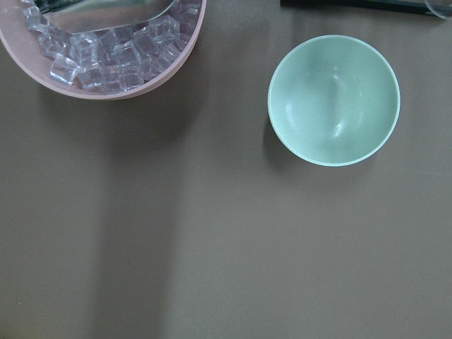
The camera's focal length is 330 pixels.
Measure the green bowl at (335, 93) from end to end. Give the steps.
Physical size ≈ 13.6 cm
Edge pixels: (268, 100), (399, 100)
Size in pixels = 399 - 268 = 131 px
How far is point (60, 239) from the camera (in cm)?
39.3
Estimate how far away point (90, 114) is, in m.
0.394
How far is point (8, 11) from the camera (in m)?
0.312
